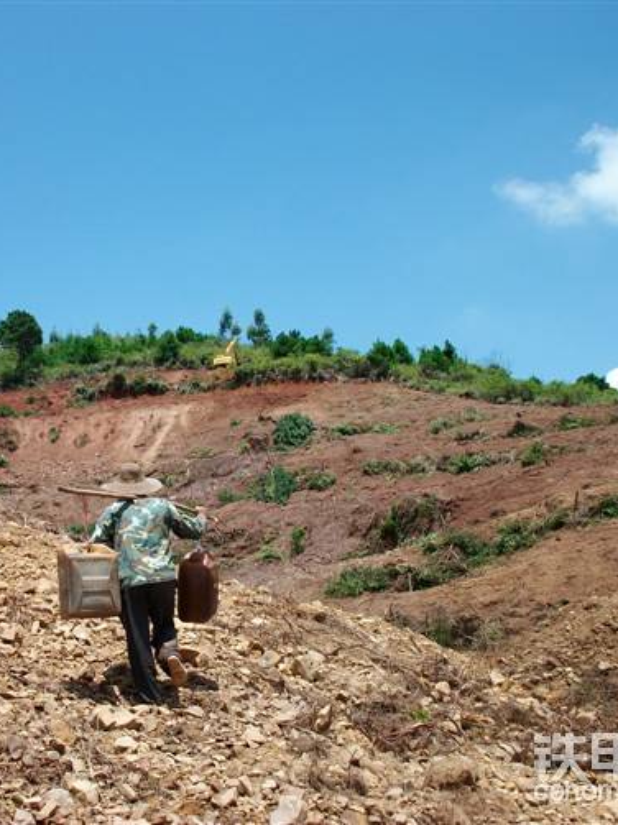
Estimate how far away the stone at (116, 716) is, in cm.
514.1
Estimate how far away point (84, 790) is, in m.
4.496
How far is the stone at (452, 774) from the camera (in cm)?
515.6
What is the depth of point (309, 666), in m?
6.744
